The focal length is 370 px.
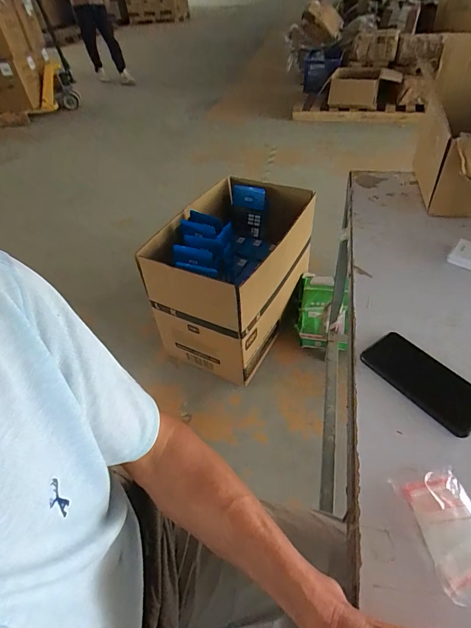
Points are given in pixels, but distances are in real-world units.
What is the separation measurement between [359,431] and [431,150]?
744 millimetres

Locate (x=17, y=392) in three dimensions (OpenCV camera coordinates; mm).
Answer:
(-143, 52, 242)

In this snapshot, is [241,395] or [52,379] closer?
[52,379]

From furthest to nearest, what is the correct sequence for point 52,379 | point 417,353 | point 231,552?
point 417,353, point 231,552, point 52,379

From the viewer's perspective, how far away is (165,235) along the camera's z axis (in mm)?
1361

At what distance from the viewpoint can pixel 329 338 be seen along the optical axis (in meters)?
1.40

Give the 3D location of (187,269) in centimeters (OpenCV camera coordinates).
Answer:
(-15.0, -13.8, 114.4)

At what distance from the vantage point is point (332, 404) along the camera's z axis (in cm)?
121.4

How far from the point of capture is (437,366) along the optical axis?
0.51m

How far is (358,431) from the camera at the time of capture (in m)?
0.46

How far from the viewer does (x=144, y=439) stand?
0.35 meters

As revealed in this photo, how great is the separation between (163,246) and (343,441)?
886mm

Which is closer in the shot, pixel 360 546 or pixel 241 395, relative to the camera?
pixel 360 546

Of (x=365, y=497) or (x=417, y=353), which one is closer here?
(x=365, y=497)

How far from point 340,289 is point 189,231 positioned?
59.0cm

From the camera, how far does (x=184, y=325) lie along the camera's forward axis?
1337 mm

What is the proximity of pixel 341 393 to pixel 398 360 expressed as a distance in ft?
2.54

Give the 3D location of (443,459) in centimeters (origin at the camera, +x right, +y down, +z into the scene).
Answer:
(23.8, 16.6, 42.1)

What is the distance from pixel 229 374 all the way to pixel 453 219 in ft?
2.98

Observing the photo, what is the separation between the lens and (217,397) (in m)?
1.46

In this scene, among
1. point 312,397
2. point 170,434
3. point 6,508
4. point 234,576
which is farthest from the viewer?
point 312,397

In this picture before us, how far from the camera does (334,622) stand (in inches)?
11.44
